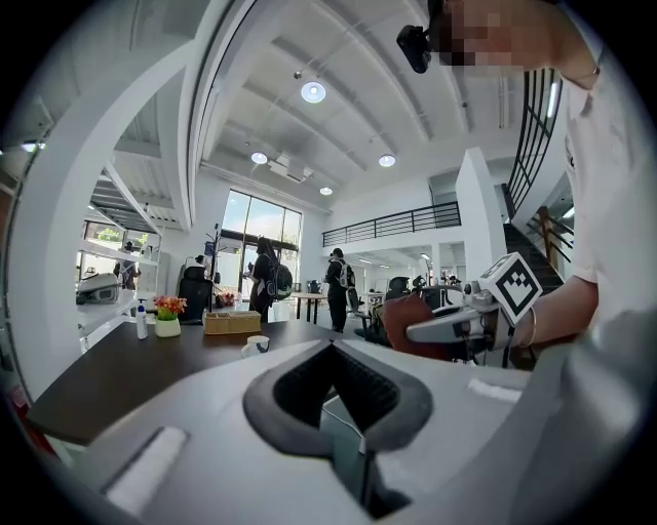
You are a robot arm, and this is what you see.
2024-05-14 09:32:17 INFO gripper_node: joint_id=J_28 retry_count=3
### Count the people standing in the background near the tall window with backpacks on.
two

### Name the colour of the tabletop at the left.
dark brown

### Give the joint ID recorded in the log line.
J_28

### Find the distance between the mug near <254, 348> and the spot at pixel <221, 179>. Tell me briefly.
Roughly 21.9 ft in a straight line.

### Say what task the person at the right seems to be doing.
operating a hand-held gripper

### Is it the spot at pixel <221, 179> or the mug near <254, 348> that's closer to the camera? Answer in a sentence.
The mug near <254, 348> is in front.

